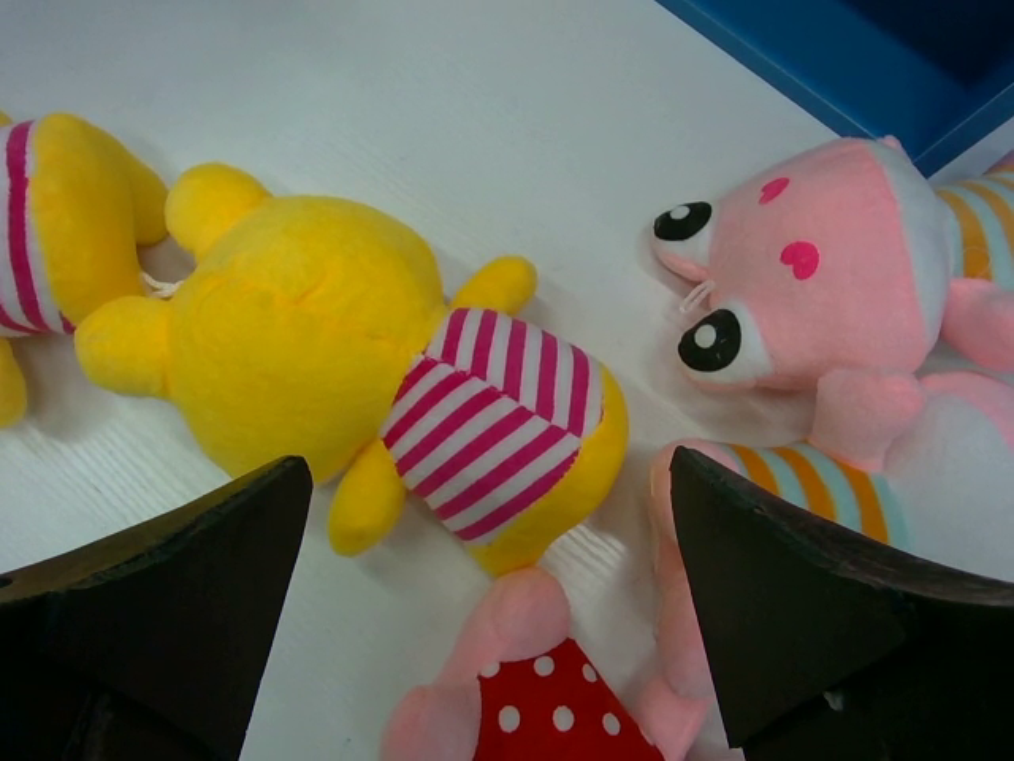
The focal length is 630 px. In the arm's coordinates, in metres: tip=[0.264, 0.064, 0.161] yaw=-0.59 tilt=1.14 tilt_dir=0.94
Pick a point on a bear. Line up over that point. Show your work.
Bear: pixel (319, 351)
Where the gripper would land: (480, 494)
Error right in the picture: about -0.055 m
Error up in the picture: about 0.046 m
Picture right, in the arm's axes = (cos(yaw), sin(yaw)) = (cos(-0.59), sin(-0.59)) = (0.831, -0.556)
Picture up, in the arm's axes = (-sin(yaw), cos(yaw)) = (0.556, 0.831)
Move = error right * picture right + error up * picture up = -0.055 * (0.831, -0.556) + 0.046 * (0.556, 0.831) = (-0.020, 0.069) m
Target = tip + move = (0.264, 0.064) + (-0.020, 0.069) = (0.244, 0.133) m
Length of the move = sqrt((-0.020)^2 + 0.069^2) = 0.072 m
Lined up before the move (within 0.02 m)? 0.072 >= 0.02, so no
